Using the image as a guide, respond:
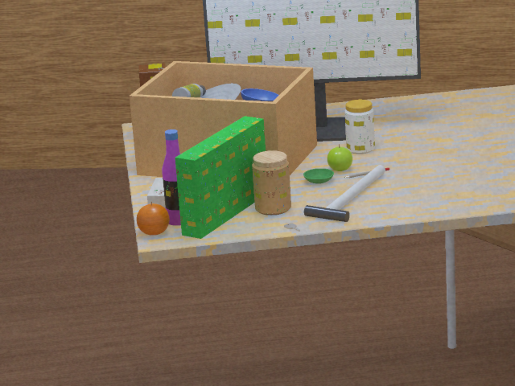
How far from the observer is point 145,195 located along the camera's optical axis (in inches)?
163.11

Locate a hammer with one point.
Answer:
[344, 199]

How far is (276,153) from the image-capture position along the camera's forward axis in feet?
13.030

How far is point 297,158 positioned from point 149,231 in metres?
0.559

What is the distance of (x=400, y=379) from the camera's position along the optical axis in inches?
201.34

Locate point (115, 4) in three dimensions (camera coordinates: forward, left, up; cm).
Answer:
(676.3, 58.8, 78.2)

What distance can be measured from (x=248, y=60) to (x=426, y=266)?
1.700 meters

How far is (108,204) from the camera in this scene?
664.6cm

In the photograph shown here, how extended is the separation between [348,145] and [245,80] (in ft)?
1.088

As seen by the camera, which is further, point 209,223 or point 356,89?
point 356,89

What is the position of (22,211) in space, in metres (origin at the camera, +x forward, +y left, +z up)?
(6.640, 0.957, -0.074)

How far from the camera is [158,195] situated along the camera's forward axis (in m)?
4.048

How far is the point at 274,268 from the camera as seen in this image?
5.961 meters

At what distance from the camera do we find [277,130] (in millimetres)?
4093

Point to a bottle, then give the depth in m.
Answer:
(190, 91), 4.256 m

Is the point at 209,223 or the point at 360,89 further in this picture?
the point at 360,89

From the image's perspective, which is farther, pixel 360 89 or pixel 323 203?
pixel 360 89

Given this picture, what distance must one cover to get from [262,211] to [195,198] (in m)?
0.214

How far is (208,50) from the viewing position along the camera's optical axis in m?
4.439
